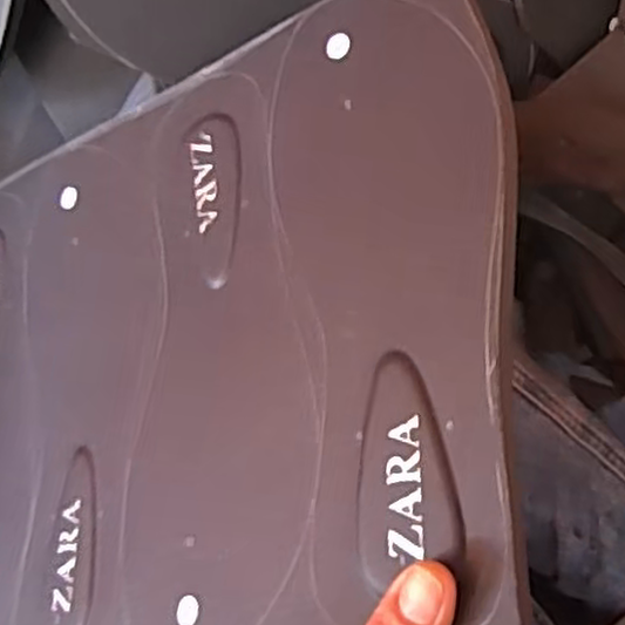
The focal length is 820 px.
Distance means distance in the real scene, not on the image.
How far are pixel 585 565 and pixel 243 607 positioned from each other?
216 mm

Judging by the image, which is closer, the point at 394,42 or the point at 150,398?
the point at 394,42

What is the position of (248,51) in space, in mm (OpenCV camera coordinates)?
(-27, -118, 368)

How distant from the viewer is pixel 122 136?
0.413 meters

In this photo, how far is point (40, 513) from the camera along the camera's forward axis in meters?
0.399

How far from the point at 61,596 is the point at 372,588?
16.2 cm

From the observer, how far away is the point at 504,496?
0.253m

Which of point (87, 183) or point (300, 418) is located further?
point (87, 183)

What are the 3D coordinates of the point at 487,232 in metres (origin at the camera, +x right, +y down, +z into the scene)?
(0.061, -0.027, 0.273)

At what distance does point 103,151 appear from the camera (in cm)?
42.0

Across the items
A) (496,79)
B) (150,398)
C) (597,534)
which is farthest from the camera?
(597,534)

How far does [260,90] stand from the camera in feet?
1.173

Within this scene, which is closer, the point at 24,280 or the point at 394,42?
the point at 394,42

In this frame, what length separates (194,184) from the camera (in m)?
0.369

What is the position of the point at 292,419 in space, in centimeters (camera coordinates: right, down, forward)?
(-0.6, 3.9, 30.8)

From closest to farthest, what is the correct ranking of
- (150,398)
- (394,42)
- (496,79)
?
(496,79)
(394,42)
(150,398)

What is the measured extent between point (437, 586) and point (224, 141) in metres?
0.211

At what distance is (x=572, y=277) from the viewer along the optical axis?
1.424 feet

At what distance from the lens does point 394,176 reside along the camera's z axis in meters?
0.305

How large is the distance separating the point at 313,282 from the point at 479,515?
0.111 meters

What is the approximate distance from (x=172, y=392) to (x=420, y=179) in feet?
0.457

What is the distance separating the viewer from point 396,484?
0.895 ft

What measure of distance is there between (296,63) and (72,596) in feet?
0.797
